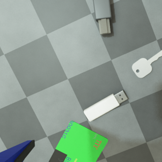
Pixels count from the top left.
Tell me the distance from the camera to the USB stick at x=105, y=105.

Around 193 mm

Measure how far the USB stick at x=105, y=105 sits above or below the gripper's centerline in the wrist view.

3 mm up

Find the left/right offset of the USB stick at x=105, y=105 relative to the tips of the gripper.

3 mm left

